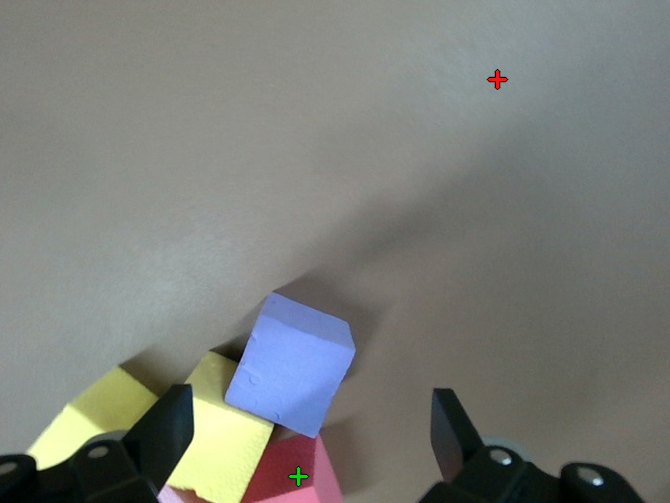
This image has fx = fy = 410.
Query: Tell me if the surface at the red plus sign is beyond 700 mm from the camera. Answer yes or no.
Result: No
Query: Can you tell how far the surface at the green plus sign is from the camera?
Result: 258 mm
